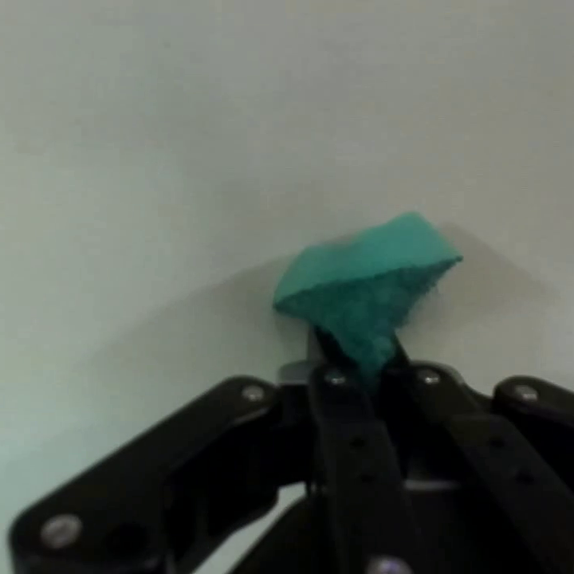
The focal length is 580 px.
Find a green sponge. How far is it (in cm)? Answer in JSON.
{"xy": [370, 271], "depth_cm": 14.4}
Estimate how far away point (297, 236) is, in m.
0.170
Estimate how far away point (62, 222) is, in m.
0.161
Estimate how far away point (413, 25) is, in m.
0.163
